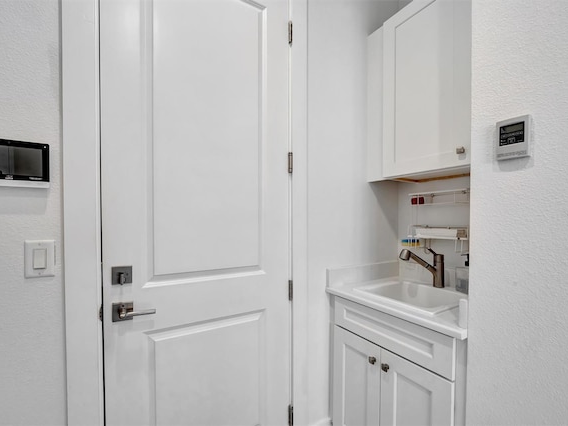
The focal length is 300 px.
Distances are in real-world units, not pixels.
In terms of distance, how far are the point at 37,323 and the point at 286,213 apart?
3.43 feet

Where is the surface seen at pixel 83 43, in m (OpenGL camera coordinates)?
(-0.69, 0.59, -1.01)

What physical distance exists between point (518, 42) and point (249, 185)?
1.07 metres

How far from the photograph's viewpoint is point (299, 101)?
1498 mm

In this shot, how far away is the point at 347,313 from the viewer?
1.52 metres

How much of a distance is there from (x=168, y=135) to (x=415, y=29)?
130 cm

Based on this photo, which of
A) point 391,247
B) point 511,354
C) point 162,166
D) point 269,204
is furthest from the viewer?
point 391,247

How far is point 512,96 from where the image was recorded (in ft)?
3.15

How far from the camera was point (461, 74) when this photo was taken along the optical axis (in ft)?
4.28

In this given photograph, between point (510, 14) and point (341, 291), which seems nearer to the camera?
point (510, 14)

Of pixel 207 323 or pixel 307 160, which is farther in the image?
pixel 307 160

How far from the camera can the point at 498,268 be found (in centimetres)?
99

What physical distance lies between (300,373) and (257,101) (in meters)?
1.36

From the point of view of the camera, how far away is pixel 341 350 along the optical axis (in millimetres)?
1535

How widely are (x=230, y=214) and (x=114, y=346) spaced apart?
67 centimetres

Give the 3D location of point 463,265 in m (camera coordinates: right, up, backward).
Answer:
(0.93, -0.27, -1.57)

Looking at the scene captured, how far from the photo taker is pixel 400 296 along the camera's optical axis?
1763 millimetres

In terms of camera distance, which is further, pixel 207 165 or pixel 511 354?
pixel 207 165

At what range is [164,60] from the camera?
3.82 ft

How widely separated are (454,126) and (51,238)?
1.65m

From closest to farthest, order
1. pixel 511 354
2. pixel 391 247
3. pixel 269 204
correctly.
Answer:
1. pixel 511 354
2. pixel 269 204
3. pixel 391 247

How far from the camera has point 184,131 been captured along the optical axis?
1.22 m

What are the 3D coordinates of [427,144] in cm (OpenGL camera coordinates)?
(69, 33, -145)
